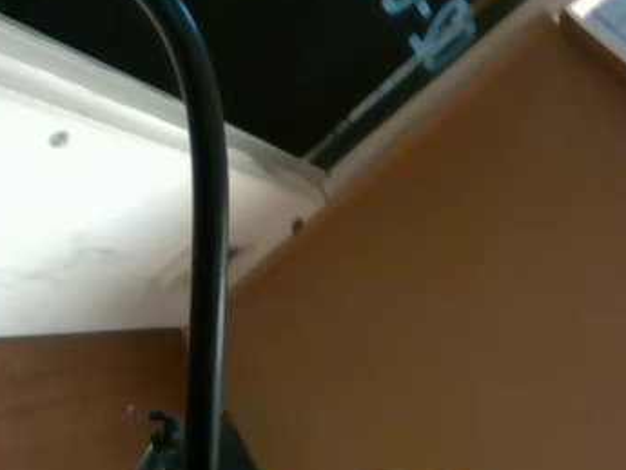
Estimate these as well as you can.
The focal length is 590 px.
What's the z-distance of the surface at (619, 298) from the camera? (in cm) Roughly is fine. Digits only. 81
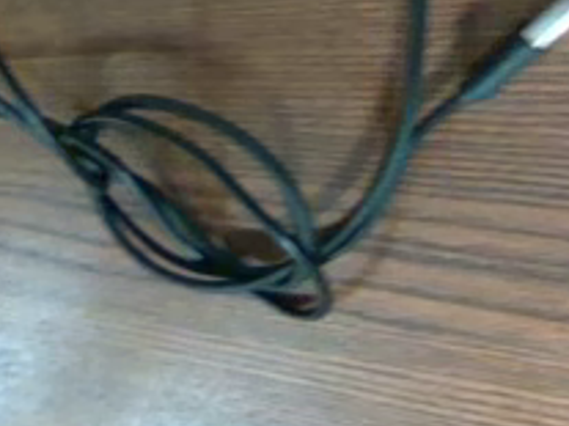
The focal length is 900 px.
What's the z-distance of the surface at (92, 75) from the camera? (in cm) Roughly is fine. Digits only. 27
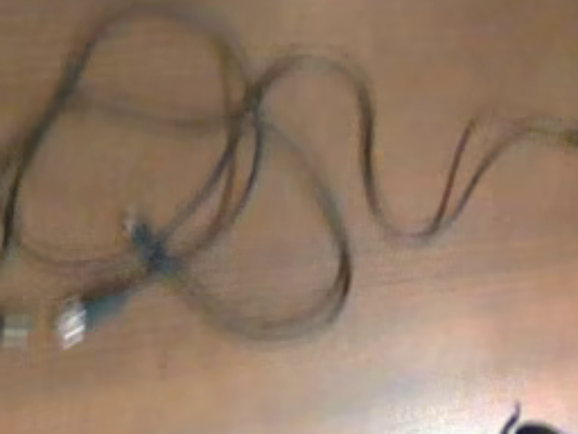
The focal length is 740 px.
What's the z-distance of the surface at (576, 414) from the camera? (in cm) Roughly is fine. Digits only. 53
